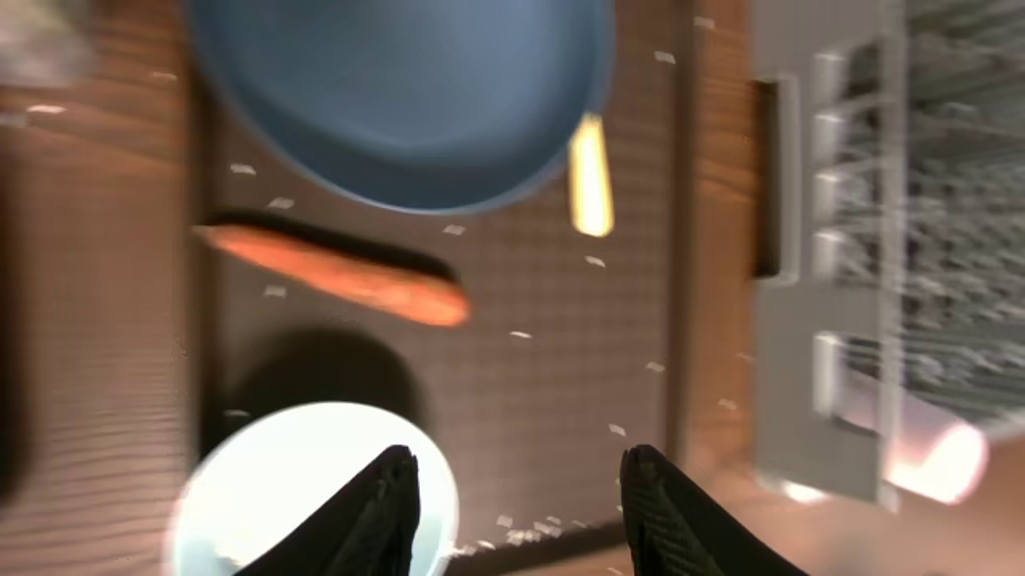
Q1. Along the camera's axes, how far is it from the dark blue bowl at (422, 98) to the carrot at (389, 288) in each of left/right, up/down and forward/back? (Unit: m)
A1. 0.011 meters left / 0.106 meters down / 0.026 meters back

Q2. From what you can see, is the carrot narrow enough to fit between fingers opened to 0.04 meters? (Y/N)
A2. Y

